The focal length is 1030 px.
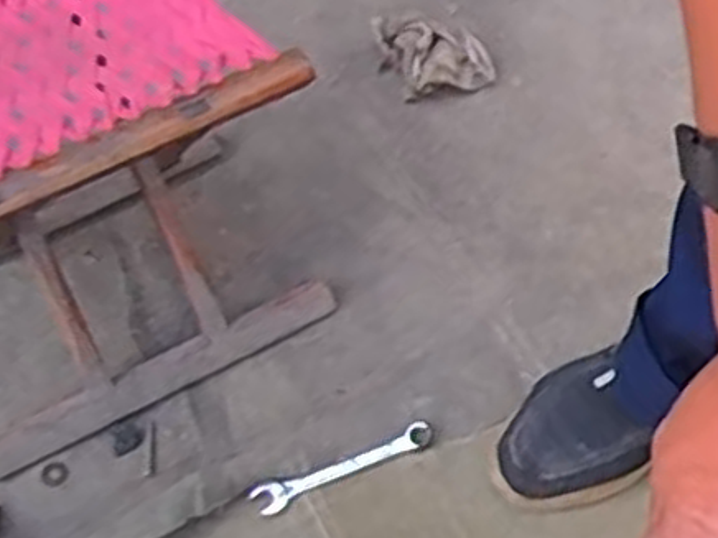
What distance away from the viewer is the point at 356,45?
1.151 metres

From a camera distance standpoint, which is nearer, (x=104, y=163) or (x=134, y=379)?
(x=104, y=163)

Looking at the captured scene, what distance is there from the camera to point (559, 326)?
0.911 m

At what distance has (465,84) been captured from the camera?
108.9cm

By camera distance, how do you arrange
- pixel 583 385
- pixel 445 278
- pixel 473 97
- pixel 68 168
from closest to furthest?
1. pixel 68 168
2. pixel 583 385
3. pixel 445 278
4. pixel 473 97

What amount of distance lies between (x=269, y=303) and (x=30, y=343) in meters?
0.221

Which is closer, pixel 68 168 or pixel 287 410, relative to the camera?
pixel 68 168

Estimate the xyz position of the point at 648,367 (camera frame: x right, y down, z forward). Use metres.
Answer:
(0.224, 0.076, 0.801)

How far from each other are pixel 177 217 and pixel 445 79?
36.6cm

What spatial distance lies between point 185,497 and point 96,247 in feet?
0.964

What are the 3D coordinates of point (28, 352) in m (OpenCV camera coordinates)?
(-0.297, 0.075, 0.932)

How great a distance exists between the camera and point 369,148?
1037 mm

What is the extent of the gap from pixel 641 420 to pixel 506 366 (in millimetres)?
140

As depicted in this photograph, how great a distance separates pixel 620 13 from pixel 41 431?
753 millimetres

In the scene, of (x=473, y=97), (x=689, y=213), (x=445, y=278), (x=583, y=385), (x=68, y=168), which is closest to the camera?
(x=68, y=168)

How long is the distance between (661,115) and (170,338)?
545mm

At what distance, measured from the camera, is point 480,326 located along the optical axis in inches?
36.33

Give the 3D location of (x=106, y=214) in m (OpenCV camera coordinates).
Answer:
(-0.246, -0.053, 1.004)

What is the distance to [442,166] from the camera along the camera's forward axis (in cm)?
102.6

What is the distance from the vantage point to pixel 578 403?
0.816 meters

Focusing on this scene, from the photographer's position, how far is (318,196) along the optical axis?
1010 millimetres

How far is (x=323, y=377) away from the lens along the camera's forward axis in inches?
35.35
